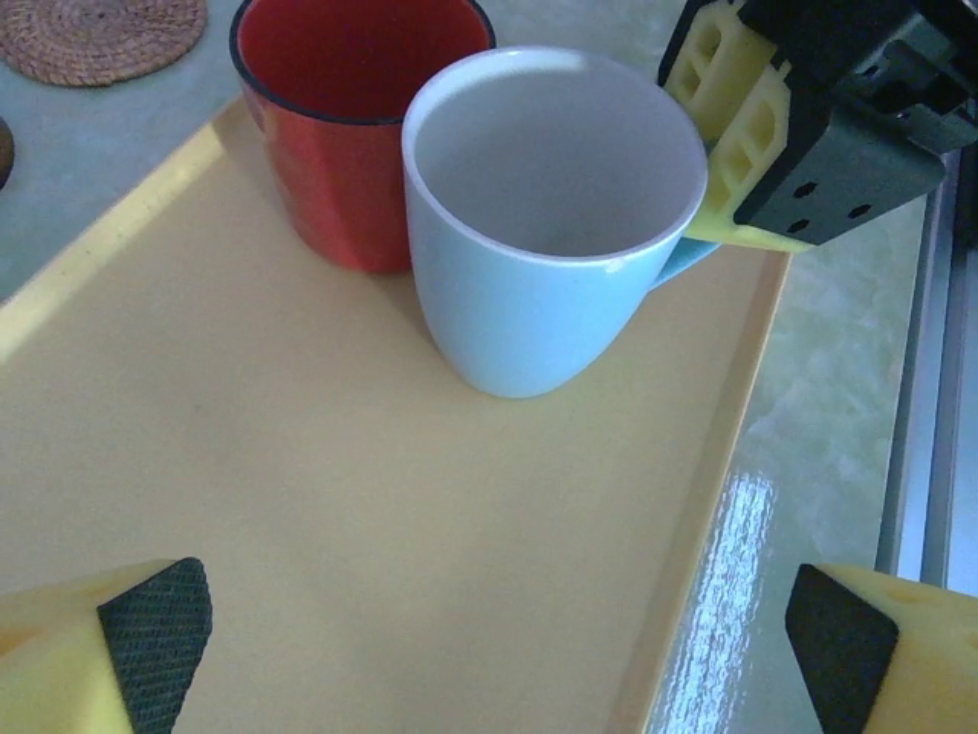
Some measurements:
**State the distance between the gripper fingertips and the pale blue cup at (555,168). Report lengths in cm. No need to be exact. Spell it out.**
fifteen centimetres

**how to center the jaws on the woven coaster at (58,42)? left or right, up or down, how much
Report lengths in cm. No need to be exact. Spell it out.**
left twenty-three centimetres and up seven centimetres

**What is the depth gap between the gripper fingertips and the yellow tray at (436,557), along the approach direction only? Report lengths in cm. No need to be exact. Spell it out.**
eight centimetres

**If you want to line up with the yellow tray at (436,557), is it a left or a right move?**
left

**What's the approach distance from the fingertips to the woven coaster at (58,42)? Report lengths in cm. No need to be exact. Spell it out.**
twenty-eight centimetres

